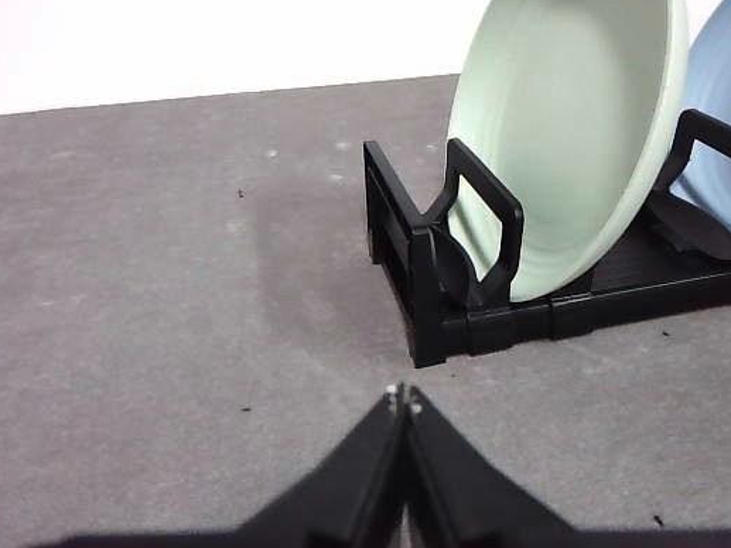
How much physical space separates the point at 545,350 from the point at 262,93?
1.649 feet

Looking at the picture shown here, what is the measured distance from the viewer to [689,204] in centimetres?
39.7

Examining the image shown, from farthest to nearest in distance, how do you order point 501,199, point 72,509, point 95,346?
1. point 95,346
2. point 501,199
3. point 72,509

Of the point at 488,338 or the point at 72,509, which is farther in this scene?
the point at 488,338

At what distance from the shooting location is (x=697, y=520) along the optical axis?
0.775 feet

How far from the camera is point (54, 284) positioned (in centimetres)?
40.5

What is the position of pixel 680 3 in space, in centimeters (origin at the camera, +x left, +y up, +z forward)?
(-12.2, 10.5, 24.4)

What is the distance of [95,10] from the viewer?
26.43 inches

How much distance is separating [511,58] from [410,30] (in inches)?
15.01

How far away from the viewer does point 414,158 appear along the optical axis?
54.8cm

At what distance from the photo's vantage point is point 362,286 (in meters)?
0.387

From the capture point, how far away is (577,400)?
295mm

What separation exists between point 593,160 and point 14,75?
621 millimetres

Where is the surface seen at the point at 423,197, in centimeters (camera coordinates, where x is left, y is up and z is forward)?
(-4.4, 5.9, 48.7)

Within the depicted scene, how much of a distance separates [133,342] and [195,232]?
12.2 cm

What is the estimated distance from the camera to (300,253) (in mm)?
423

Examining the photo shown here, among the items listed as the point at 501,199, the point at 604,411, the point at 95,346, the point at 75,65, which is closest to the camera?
the point at 604,411

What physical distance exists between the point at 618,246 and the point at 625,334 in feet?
0.276

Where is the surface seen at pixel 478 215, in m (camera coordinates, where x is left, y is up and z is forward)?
(-0.069, 0.036, 0.390)

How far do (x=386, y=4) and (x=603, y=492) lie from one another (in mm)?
606

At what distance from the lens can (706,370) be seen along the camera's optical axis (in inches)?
12.04

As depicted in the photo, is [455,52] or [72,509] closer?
[72,509]

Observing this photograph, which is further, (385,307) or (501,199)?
(385,307)
